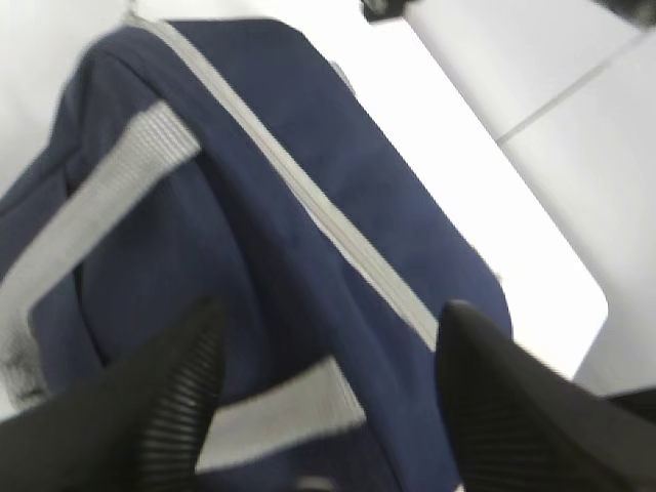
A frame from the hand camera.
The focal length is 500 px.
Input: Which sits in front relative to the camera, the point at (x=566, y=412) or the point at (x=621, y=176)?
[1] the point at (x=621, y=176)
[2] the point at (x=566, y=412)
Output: [2] the point at (x=566, y=412)
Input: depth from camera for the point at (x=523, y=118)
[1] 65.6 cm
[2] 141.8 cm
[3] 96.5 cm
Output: [1] 65.6 cm
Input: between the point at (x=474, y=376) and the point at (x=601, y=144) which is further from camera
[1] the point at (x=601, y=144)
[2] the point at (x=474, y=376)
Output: [1] the point at (x=601, y=144)
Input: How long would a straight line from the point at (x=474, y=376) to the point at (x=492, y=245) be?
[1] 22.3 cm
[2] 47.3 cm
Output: [2] 47.3 cm
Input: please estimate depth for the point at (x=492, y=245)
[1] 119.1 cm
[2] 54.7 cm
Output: [2] 54.7 cm
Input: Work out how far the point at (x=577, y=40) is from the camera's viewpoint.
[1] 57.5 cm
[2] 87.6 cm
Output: [1] 57.5 cm
